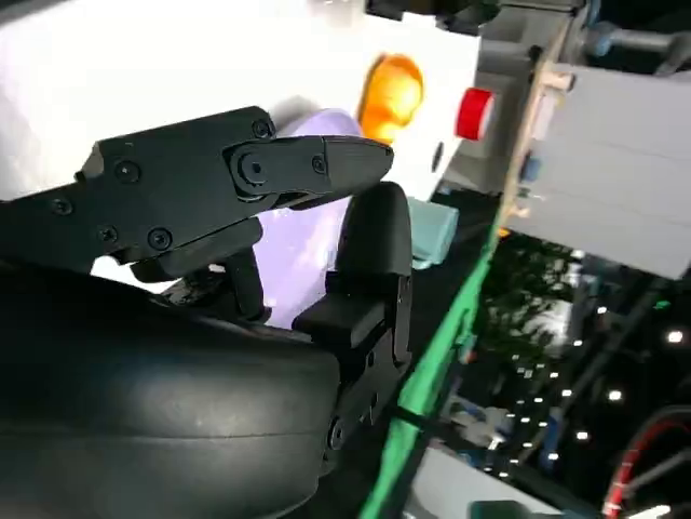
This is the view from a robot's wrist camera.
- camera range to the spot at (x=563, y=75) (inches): 76.8
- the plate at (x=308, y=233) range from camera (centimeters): 40.6
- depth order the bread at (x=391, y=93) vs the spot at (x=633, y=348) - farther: spot at (x=633, y=348)
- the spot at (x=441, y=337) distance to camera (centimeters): 102.2
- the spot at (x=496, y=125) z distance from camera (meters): 2.165
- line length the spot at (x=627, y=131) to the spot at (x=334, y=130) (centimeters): 216.6
